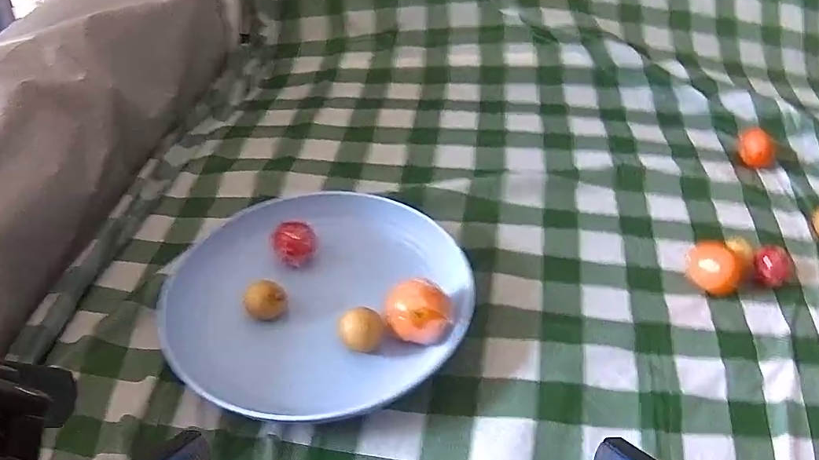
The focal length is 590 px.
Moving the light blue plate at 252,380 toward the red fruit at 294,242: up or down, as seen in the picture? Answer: up
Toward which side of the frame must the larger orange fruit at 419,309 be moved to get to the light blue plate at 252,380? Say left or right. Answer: left
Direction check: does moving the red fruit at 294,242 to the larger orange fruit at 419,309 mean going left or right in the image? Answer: right
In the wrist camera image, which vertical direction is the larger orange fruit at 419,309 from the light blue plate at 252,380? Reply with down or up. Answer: up
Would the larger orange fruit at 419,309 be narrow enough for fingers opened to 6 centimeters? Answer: yes
